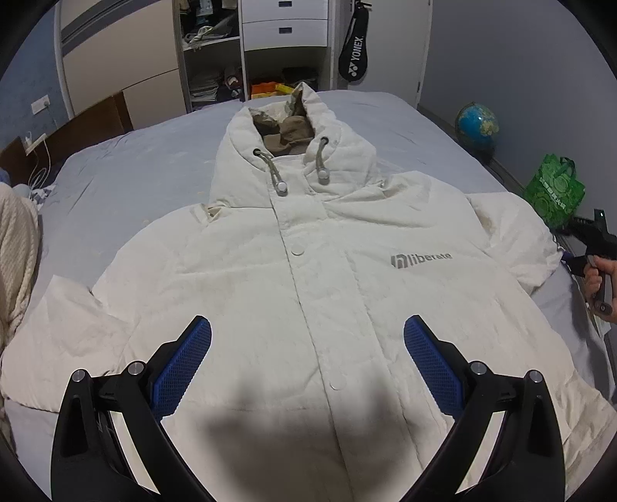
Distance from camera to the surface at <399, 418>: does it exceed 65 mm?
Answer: yes
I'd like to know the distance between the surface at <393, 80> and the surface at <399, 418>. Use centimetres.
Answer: around 221.5 cm
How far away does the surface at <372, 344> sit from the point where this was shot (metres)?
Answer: around 0.194 m
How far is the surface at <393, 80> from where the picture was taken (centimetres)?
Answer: around 152.9 cm
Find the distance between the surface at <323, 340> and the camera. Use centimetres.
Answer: around 19.9 cm
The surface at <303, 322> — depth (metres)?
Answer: around 0.212 m
